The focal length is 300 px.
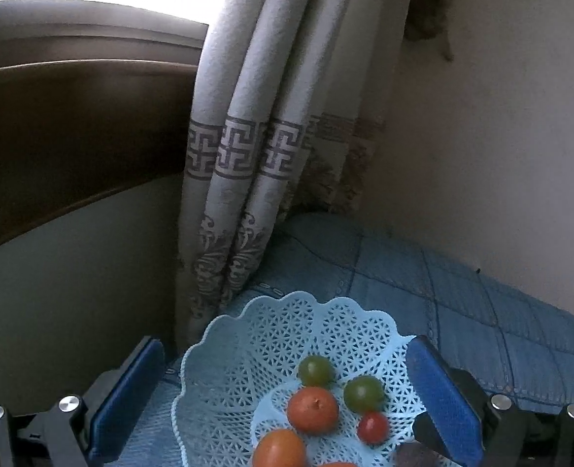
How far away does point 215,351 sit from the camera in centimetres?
20.5

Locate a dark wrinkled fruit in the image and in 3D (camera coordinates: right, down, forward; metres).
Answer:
(417, 462), at (0.095, 0.162, 0.157)

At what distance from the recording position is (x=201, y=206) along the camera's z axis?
261 millimetres

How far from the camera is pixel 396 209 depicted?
1162mm

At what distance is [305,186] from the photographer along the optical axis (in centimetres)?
58.7

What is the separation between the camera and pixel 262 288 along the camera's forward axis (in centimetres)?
31.7

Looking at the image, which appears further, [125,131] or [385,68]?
[385,68]

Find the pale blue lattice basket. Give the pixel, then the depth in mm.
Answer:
(237, 341), 227 mm

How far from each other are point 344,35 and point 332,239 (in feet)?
1.15

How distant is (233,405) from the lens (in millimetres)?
199

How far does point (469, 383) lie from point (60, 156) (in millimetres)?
256

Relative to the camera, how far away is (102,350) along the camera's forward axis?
0.25 meters

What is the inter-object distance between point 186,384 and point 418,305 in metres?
0.31

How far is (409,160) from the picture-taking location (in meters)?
1.08

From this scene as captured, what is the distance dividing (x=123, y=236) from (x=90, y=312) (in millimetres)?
79

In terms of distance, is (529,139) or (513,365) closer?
(513,365)

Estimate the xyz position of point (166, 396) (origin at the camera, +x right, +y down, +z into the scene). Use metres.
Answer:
(-0.095, 0.127, 0.201)

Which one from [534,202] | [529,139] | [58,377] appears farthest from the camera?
[534,202]

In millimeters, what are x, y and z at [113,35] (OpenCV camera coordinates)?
(-183, -217, 234)
